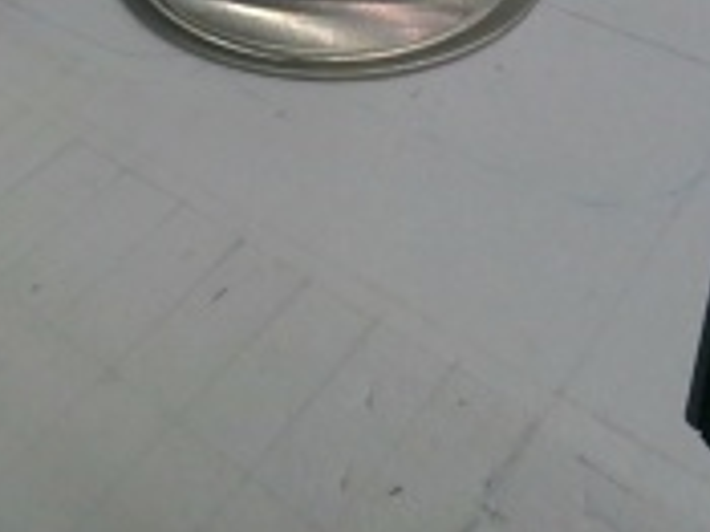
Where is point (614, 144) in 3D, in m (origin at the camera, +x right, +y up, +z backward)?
(0.067, 0.033, -0.249)

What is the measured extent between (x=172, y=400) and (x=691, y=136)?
0.512 ft

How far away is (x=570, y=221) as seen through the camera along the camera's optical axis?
0.231 meters

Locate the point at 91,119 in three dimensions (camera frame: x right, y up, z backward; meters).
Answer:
(-0.074, 0.041, -0.240)

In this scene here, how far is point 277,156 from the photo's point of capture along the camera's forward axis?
9.32 inches

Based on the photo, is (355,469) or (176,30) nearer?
(355,469)

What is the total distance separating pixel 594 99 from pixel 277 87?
0.087 meters

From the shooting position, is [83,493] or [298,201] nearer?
[83,493]

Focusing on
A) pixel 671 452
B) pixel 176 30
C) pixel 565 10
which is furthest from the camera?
pixel 565 10

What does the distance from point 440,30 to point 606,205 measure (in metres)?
0.074

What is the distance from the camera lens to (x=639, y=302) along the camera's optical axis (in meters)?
0.217

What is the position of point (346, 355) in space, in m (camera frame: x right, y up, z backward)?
(-0.003, -0.020, -0.201)

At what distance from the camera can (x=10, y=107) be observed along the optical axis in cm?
24.0

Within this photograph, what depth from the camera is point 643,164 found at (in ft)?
0.805

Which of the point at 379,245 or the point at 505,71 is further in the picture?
the point at 505,71

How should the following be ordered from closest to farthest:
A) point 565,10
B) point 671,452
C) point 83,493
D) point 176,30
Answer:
point 83,493 → point 671,452 → point 176,30 → point 565,10

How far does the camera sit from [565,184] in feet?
0.784

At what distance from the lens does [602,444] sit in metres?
0.194

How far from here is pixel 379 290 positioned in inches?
8.36

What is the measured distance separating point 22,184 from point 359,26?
111mm

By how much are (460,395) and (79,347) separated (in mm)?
84

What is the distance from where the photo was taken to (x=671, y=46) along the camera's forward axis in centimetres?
27.7

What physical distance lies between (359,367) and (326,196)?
51 mm
